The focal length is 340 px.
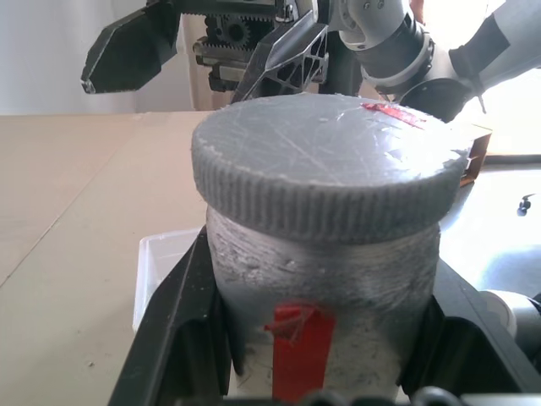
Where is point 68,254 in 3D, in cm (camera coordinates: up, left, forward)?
(-4.6, 18.7, 30.7)

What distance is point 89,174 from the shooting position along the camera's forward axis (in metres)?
0.44

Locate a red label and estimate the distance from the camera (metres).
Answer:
(299, 342), 0.059 metres

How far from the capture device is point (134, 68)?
0.464ft

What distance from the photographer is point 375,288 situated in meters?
0.06

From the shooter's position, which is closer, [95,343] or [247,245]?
[247,245]

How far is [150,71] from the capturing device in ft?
0.49

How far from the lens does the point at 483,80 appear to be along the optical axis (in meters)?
0.28

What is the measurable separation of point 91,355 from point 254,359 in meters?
0.20

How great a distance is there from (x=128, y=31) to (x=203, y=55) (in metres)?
0.04

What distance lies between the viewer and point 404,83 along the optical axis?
29.5 cm

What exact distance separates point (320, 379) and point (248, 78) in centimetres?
9.2

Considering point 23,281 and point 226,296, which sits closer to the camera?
point 226,296

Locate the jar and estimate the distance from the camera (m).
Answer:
[337,270], 0.054 m

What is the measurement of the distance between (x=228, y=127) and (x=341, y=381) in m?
0.05

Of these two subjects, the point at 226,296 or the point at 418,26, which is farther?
the point at 418,26

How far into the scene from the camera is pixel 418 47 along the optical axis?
0.27 metres

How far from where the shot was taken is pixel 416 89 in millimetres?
296

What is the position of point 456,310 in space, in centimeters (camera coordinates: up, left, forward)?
(-2.0, -3.4, 6.0)
